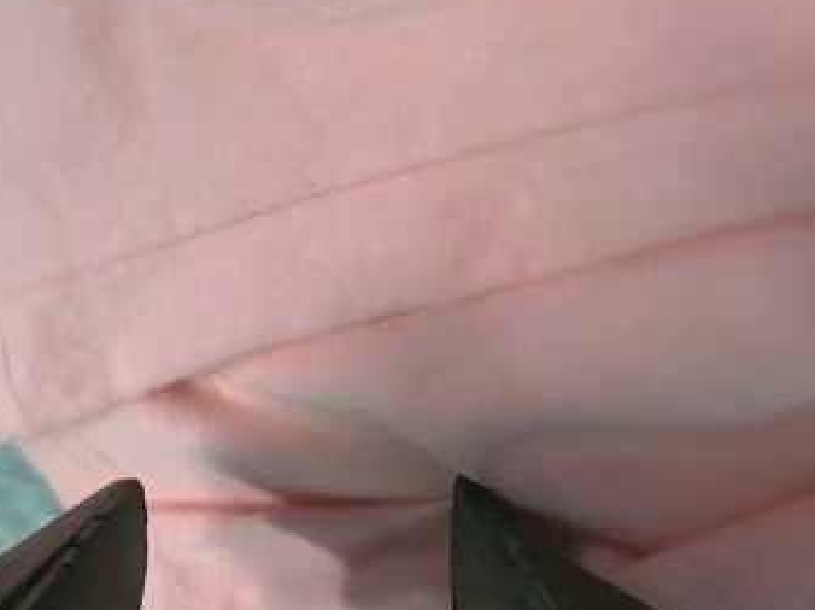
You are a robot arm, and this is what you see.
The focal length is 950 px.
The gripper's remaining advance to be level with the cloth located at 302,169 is 3.9 centimetres.
